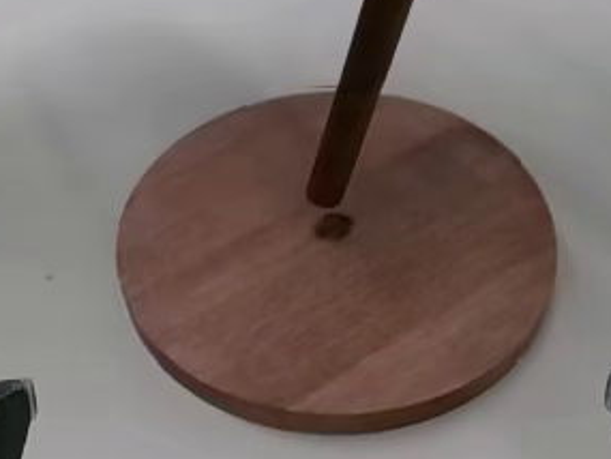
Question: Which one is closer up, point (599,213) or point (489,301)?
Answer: point (489,301)

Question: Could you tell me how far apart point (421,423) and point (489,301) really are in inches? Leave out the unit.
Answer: 1.7

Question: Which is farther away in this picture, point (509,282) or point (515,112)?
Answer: point (515,112)

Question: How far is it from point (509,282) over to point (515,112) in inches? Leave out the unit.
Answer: 3.8

